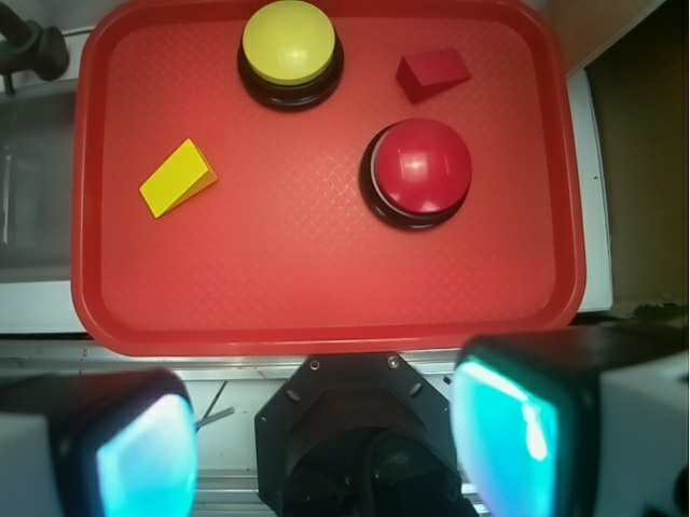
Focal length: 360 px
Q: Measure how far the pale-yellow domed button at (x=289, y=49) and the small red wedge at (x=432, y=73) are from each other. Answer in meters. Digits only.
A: 0.115
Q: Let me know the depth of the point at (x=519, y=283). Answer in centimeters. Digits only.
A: 29.0
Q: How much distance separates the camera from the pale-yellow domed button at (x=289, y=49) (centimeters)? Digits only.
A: 26.1
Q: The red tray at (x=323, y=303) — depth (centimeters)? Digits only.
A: 28.4
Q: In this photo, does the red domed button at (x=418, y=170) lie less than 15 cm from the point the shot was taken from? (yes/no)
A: no
